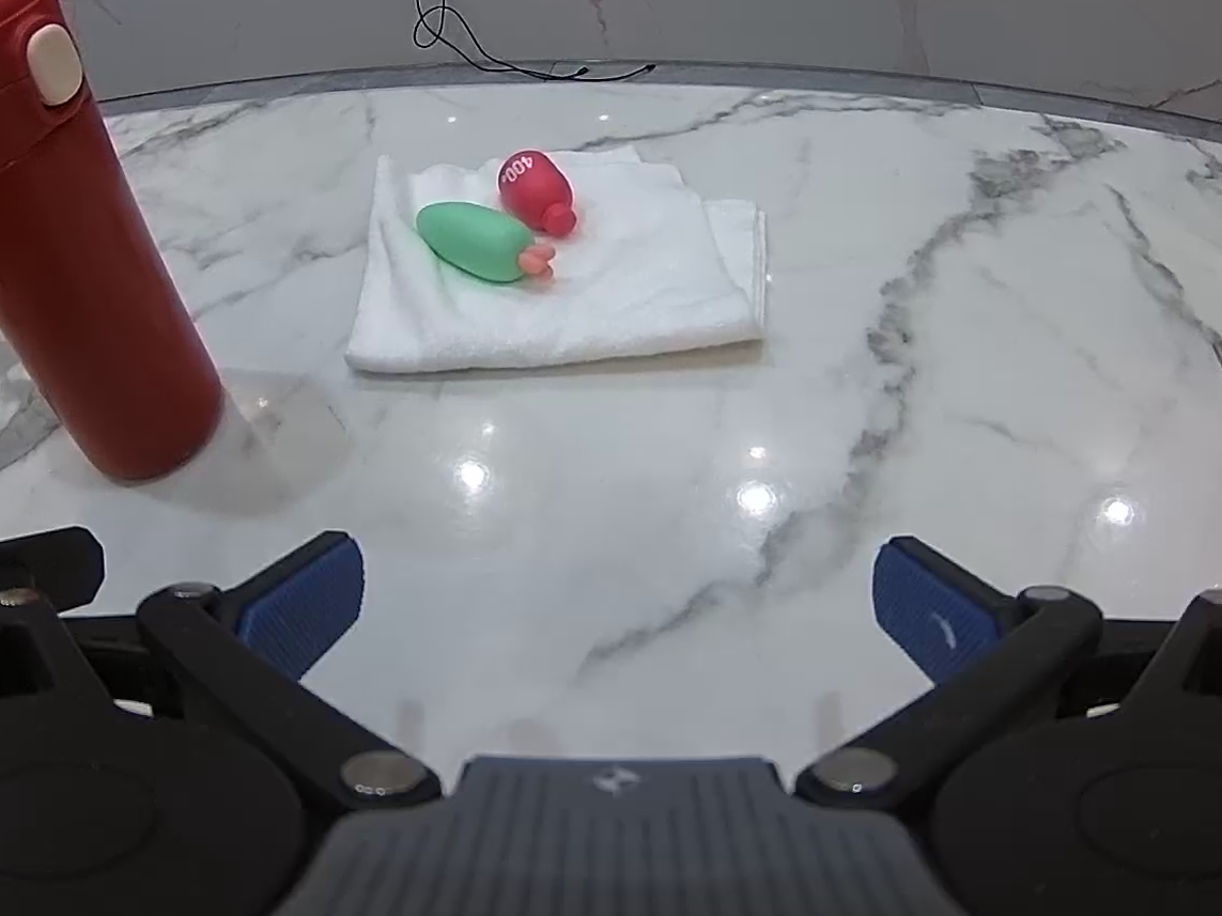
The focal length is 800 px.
Seen from the camera, which direction should I sweep my arm to get from the flask over to the small red bottle at (537, 191): right or left?
right

After turning this image a quarter turn counterclockwise, is the flask above or below the small green bottle at (476, 242)?
below

Judging sizes from this photo as if everything were the same distance away, would you underestimate or overestimate the size of the small green bottle at (476, 242) relative to the flask?
underestimate

For an observer way out past the flask and the small red bottle at (537, 191), facing the camera, which would be the foreground object, the small red bottle at (537, 191) or the flask?
the small red bottle

